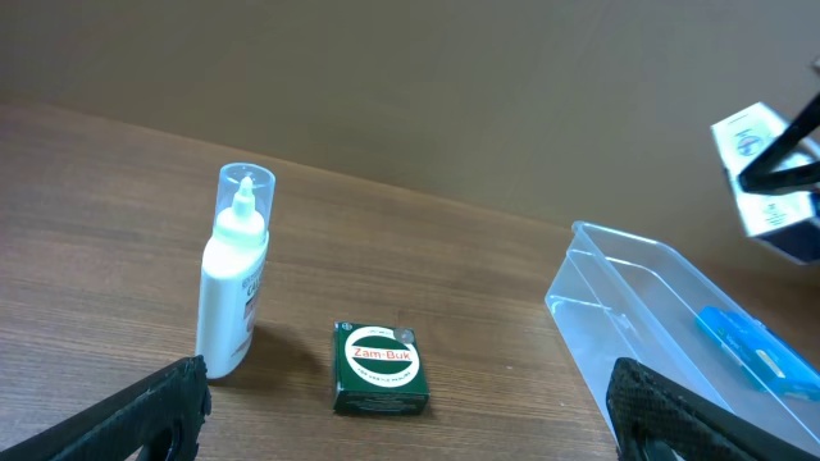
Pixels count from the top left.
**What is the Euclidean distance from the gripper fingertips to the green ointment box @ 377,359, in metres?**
0.208 m.

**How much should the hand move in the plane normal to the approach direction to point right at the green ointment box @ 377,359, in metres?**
0.024 m left, 0.138 m down.

